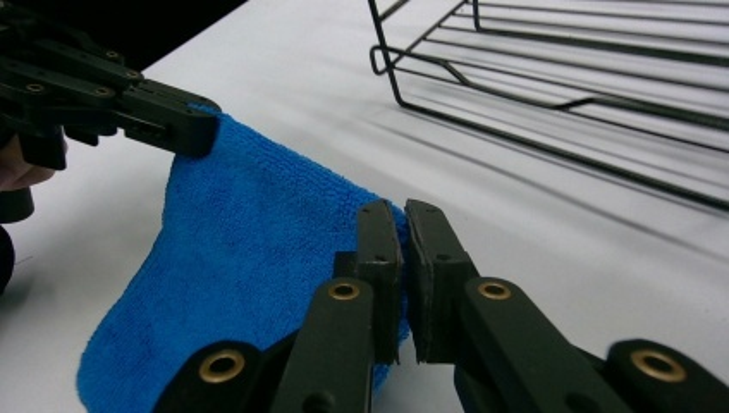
1. From where this photo was taken, how far away is the surface at (81,360)? Answer in a sentence.
The surface at (81,360) lies at roughly 7.4 inches from the camera.
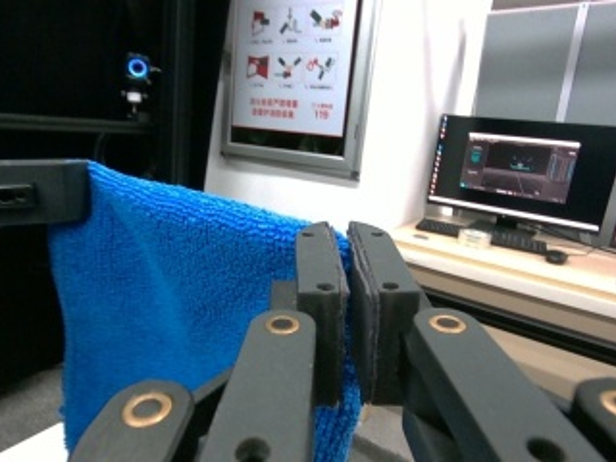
2. From where this photo was taken, how far away is the surface at (382,62)? Answer in a sentence.
The surface at (382,62) lies at roughly 50.7 inches from the camera.
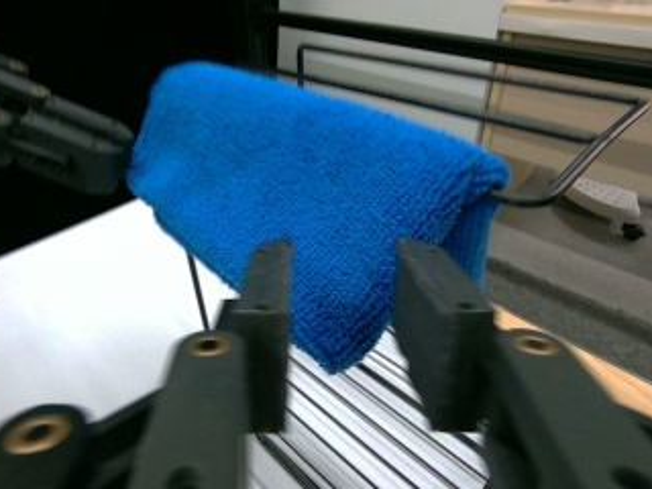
3. From where this photo was taken, how far away is the surface at (579,306)? Answer in a sentence.
The surface at (579,306) lies at roughly 51.7 inches from the camera.
